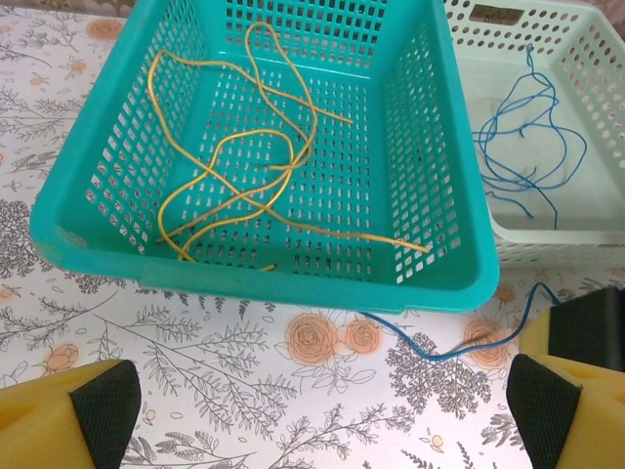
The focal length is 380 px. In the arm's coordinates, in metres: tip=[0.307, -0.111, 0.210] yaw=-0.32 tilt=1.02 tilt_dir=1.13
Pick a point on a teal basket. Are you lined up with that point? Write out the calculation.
Teal basket: pixel (394, 175)
Going straight down, the gripper lands at: (270, 434)
Error right in the picture ≈ 0.104 m
Error up in the picture ≈ 0.218 m
Picture right, in the arm's axes = (cos(yaw), sin(yaw)) = (cos(-0.32), sin(-0.32)) = (0.949, -0.315)
Picture up, in the arm's axes = (-sin(yaw), cos(yaw)) = (0.315, 0.949)
Move = error right × picture right + error up × picture up = 0.104 × (0.949, -0.315) + 0.218 × (0.315, 0.949) = (0.167, 0.174) m
Target = tip + move = (0.307, -0.111) + (0.167, 0.174) = (0.474, 0.063) m
Distance to move = √(0.167² + 0.174²) = 0.241 m
Lined up (within 0.02 m)? 0.241 ≥ 0.02, so no
